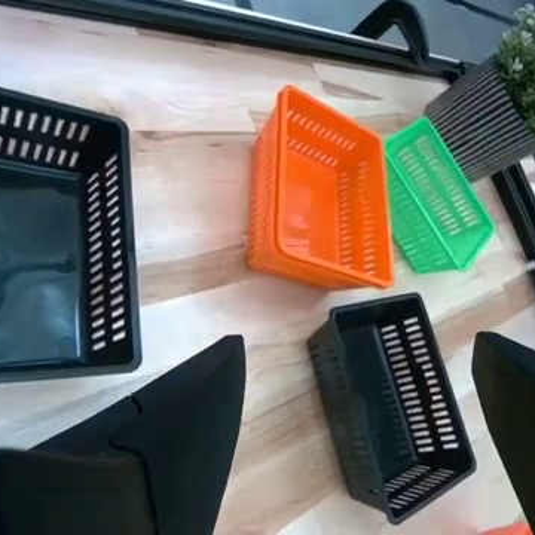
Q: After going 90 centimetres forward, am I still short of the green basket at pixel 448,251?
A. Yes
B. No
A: B
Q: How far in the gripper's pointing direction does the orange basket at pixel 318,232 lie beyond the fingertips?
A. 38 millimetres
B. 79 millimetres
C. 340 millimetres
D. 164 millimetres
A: C
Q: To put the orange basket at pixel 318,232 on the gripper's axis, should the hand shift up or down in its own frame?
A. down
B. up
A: A
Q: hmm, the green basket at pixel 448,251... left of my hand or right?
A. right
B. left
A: A
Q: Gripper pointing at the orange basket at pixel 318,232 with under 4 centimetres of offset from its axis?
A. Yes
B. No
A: B
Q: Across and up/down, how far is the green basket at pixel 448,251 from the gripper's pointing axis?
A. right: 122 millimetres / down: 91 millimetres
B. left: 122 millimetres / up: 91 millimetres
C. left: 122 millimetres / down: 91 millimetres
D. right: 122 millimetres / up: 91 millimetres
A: A
